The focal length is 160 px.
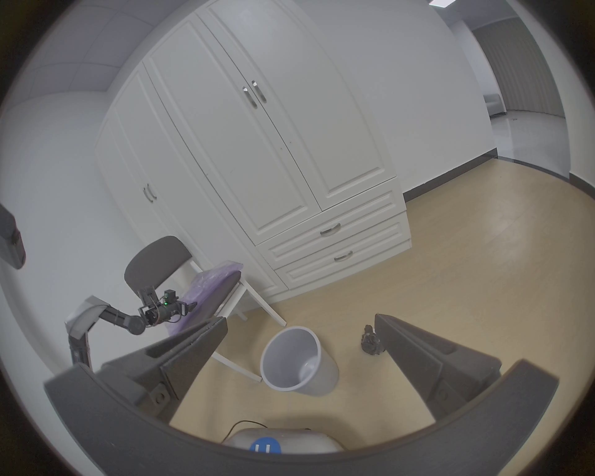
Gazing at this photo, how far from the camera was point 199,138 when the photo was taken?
23.38 inches

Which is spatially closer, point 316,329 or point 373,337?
point 373,337

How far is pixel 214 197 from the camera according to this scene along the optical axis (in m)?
0.730

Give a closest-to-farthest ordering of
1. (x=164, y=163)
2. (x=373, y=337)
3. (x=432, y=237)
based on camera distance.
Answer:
(x=373, y=337), (x=164, y=163), (x=432, y=237)

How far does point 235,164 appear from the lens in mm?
657

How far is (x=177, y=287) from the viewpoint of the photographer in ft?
3.575

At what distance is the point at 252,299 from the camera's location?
3.520 ft

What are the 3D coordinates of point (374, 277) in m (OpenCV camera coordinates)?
(0.428, 0.215, 0.829)

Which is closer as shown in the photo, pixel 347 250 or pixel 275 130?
pixel 275 130

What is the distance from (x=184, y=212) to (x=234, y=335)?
876 millimetres

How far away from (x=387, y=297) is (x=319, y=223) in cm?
49.1

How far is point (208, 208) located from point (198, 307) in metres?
0.483

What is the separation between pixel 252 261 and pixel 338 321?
1.865 ft

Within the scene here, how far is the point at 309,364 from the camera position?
1.939 feet

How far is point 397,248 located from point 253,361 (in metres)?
1.031

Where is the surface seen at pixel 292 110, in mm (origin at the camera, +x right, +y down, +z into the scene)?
(-21, -519, 546)

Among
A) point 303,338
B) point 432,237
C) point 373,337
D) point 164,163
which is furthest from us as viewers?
point 432,237

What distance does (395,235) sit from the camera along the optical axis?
30.94 inches

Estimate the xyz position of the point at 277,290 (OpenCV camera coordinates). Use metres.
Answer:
(-0.130, 0.336, 1.013)

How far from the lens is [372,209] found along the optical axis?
2.367 ft

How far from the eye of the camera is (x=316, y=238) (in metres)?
0.815

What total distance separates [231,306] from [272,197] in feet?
1.719

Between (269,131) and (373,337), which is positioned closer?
(373,337)
